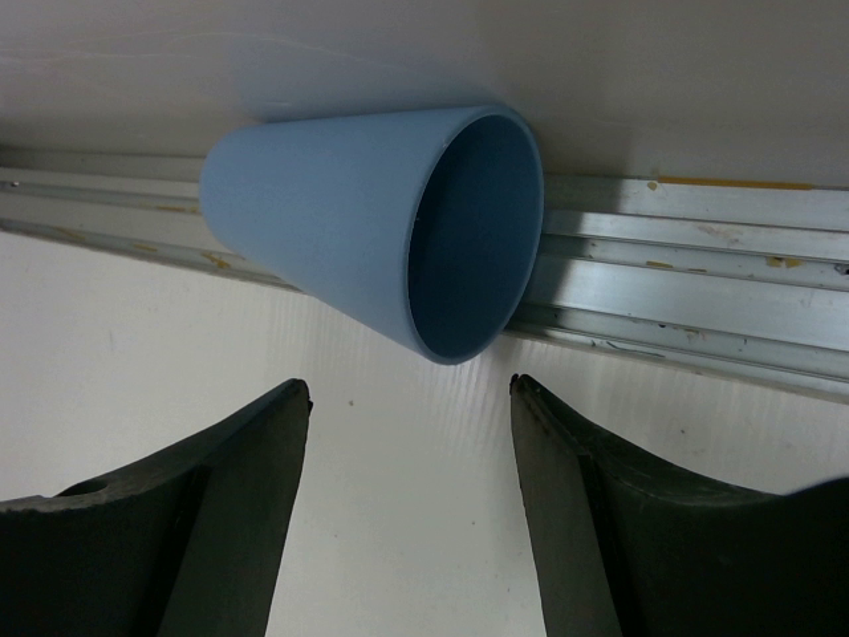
The distance from the fingertips to the blue cup at (402,218) is 0.05 m.
